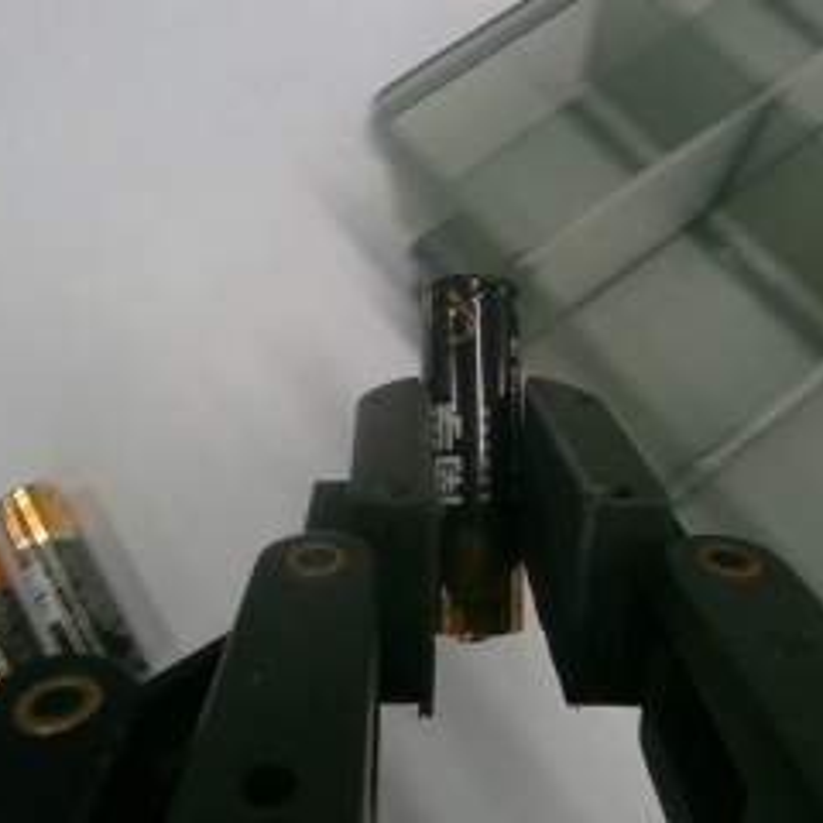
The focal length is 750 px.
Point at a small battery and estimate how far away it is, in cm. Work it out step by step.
Location: (63, 584)
Opposite edges: (35, 604), (97, 573)
Size in pixels = sqrt((97 - 35)**2 + (604 - 573)**2) = 69 px
Real size ~ 1.4 cm
Distance from the camera = focal length * real size / size in pixels = 750 * 1.4 / 69 = 15.2 cm
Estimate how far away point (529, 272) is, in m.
0.138
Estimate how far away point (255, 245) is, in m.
0.192
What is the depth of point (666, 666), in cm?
6.9
